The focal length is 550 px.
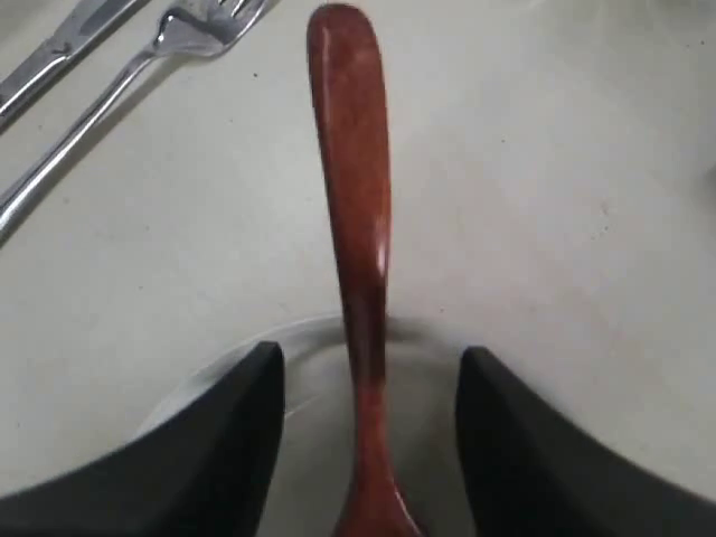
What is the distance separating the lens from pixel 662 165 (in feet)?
0.62

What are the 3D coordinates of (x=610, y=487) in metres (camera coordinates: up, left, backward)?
(-0.029, -0.031, -0.067)

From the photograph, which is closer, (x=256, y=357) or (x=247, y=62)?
(x=256, y=357)

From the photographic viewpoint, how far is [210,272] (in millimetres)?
188

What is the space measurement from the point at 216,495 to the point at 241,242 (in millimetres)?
118

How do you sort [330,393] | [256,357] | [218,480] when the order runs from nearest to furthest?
1. [218,480]
2. [256,357]
3. [330,393]

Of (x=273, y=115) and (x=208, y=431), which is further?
(x=273, y=115)

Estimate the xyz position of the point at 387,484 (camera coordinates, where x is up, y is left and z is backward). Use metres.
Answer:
(-0.062, -0.008, -0.144)

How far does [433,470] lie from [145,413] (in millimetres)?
96

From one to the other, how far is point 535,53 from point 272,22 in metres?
0.09

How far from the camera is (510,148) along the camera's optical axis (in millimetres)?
191

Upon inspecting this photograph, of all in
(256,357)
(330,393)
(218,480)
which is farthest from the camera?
(330,393)

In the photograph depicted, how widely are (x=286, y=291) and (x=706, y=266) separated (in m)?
0.14

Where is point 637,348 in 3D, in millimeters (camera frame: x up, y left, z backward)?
(-34, -93, -184)

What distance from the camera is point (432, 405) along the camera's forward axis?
0.18 metres

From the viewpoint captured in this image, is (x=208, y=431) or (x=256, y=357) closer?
(x=208, y=431)

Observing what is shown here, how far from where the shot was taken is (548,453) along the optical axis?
77 millimetres

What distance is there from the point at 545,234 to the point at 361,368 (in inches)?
3.61

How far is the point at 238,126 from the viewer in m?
0.19

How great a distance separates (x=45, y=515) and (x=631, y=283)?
0.18 meters

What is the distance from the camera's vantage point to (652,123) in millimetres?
191

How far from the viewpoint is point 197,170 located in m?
0.19

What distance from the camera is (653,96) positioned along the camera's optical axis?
0.630ft
